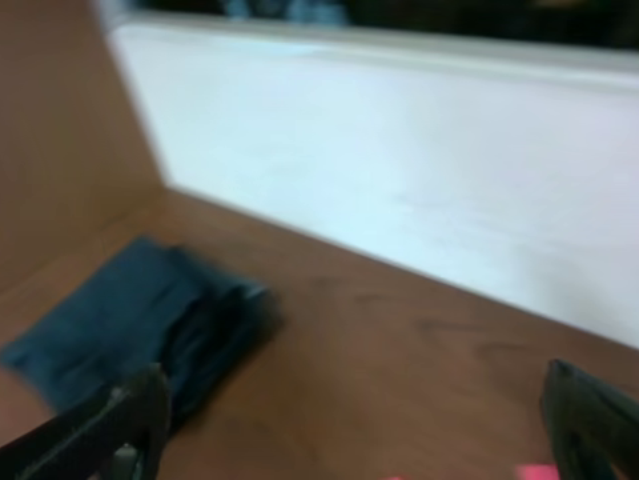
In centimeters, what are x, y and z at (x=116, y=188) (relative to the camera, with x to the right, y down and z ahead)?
(-45.0, -11.5, 99.6)

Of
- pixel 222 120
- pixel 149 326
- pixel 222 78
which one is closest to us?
pixel 149 326

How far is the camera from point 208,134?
0.87 meters

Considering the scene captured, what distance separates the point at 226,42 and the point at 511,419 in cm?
68.8

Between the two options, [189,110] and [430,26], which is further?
[189,110]

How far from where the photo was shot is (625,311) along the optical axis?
545mm

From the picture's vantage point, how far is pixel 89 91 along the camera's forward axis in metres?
0.89

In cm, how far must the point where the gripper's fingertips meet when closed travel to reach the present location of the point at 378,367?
54.8

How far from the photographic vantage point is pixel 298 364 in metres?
0.64

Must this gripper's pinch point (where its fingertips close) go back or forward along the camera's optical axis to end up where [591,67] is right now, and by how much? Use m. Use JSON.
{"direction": "forward", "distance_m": 0.327}

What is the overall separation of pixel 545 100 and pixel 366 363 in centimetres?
41.4

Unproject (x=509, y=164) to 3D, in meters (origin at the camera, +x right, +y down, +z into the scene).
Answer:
(0.239, -0.095, 0.526)

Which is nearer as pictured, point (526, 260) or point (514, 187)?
point (514, 187)

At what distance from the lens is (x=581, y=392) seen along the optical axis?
77 millimetres

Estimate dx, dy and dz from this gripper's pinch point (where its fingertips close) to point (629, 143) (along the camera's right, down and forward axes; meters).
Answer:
(0.321, -0.137, 0.336)

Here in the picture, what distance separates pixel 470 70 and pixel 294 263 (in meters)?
0.46

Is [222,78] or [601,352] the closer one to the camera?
[601,352]

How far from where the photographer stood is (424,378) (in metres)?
0.59

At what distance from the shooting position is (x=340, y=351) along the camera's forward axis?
0.65 metres

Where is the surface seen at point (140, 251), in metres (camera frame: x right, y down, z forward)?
(-0.276, 0.018, 0.691)

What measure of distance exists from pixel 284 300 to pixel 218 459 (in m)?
0.27

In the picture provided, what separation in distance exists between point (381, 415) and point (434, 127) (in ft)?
1.26

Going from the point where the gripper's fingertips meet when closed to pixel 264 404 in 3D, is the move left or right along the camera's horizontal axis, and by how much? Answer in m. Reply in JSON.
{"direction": "left", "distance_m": 0.081}

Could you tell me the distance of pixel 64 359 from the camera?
0.57 meters

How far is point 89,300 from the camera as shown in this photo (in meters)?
0.64

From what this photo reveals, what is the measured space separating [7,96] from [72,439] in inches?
36.03

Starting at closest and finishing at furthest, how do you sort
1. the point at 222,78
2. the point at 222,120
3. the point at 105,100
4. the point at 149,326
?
the point at 149,326 < the point at 222,78 < the point at 222,120 < the point at 105,100
